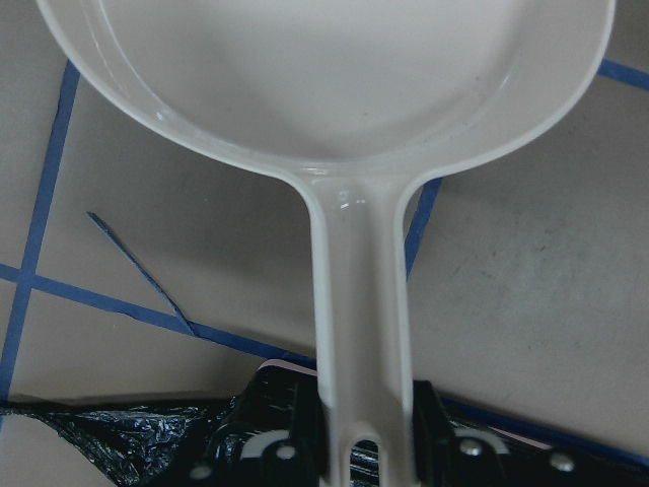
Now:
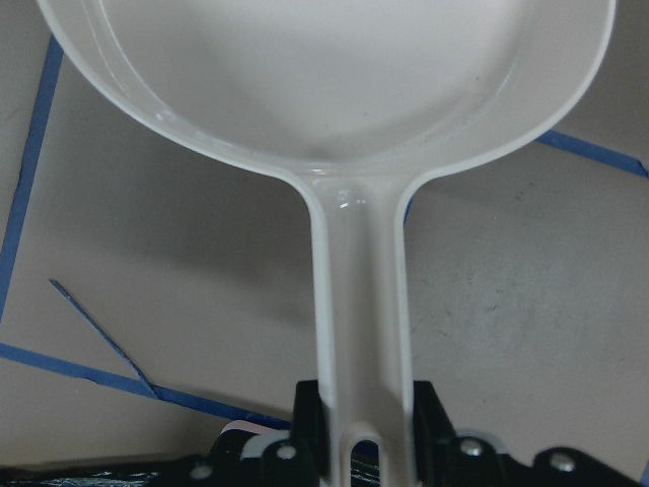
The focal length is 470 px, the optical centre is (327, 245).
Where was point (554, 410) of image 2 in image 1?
[599, 358]
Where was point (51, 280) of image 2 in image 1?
[88, 213]
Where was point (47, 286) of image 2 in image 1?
[84, 218]
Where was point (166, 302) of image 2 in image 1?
[203, 237]
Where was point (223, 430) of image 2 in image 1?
[260, 367]
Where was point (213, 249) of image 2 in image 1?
[251, 183]
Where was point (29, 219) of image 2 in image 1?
[67, 150]
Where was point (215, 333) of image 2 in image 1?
[252, 270]
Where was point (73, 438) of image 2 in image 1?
[109, 373]
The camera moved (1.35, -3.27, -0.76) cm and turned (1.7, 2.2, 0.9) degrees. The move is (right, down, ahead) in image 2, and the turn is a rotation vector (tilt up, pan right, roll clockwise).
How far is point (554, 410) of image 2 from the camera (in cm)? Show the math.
Match in image 1: (599, 358)
Lens distortion: small
Corrected for the turn = (599, 358) rotated by (-1.7, -2.2, -0.9) degrees = (579, 366)
Disparity in y = 366 − 410 = -44 px
Pixels from centre = 366 − 245 = 121 px
Depth = (focal length × move down − pixels from centre × move ahead) ÷ disparity = (470 × (-3.27) − 121 × (-0.76)) ÷ (-44) = (-1536.9 − (-91.96)) ÷ (-44) = -1444.94 ÷ (-44) = 32.8 cm
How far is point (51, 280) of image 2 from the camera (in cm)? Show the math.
Match in image 1: (88, 213)
Lens distortion: small
Corrected for the turn = (88, 213) rotated by (-1.7, -2.2, -0.9) degrees = (65, 230)
Disparity in y = 230 − 280 = -50 px
Pixels from centre = 230 − 245 = -15 px
Depth = (focal length × move down − pixels from centre × move ahead) ÷ disparity = (470 × (-3.27) − (-15) × (-0.76)) ÷ (-50) = (-1536.9 − 11.4) ÷ (-50) = -1548.3 ÷ (-50) = 31.0 cm
